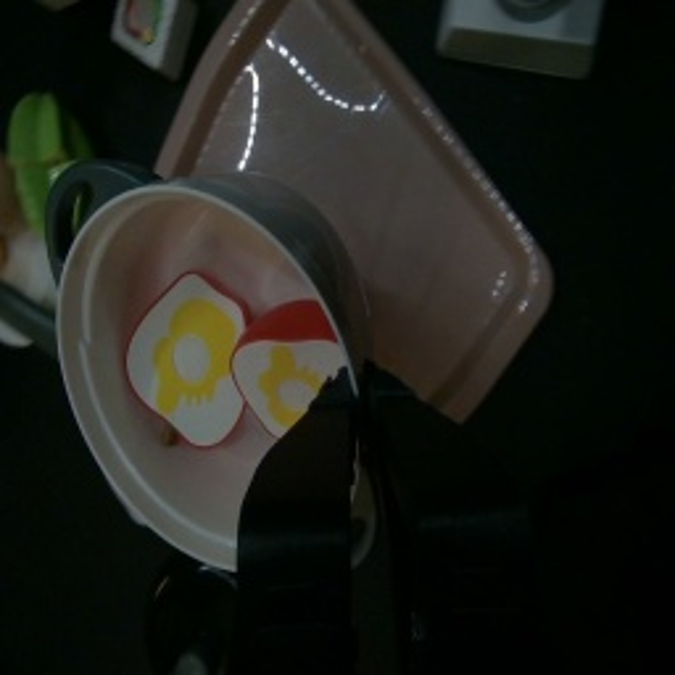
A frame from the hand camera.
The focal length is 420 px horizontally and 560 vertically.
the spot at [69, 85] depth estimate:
28.9 cm
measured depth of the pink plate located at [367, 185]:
24.1 cm
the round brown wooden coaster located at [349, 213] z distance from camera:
Round brown wooden coaster not found
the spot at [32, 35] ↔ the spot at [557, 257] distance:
36.7 cm
